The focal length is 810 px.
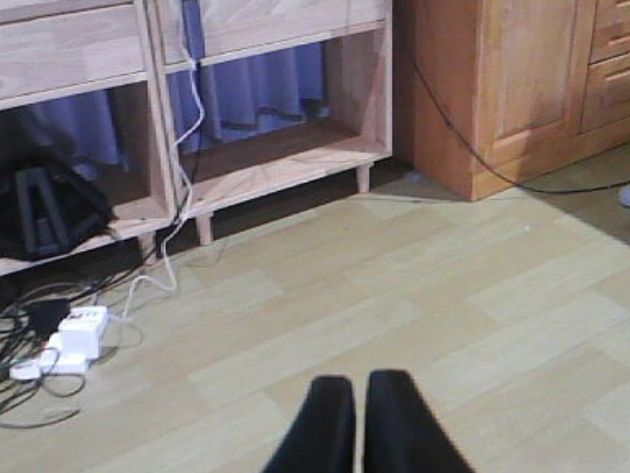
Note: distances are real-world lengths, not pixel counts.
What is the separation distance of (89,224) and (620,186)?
1320 mm

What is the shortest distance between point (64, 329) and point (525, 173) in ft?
4.00

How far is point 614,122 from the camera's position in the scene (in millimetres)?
2237

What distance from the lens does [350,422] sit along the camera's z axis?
0.10m

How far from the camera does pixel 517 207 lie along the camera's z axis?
2.01 metres

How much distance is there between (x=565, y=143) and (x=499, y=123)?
0.930 ft

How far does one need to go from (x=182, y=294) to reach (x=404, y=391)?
5.508ft

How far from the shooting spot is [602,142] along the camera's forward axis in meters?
2.25

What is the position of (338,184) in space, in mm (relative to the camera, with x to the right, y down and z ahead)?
(63, -137, 2155)

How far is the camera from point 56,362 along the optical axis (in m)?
1.55

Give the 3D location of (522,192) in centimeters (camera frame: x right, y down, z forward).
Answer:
(53.8, -11.2, 207.5)

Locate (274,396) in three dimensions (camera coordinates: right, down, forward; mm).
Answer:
(-72, 288, 1465)

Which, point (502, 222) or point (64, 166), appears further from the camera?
point (502, 222)

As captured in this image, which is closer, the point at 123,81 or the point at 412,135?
the point at 123,81

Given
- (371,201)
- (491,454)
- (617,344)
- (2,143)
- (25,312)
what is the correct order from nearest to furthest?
(491,454) → (617,344) → (25,312) → (2,143) → (371,201)

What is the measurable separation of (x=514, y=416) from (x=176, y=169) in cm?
88.1

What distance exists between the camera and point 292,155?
2.06m

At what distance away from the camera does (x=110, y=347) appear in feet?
5.30

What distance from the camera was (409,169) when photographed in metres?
2.21

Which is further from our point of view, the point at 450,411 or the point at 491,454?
the point at 450,411

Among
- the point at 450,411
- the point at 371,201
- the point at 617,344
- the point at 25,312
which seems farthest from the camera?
the point at 371,201

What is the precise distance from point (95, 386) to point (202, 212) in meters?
0.50

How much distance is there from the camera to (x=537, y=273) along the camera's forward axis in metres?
1.76
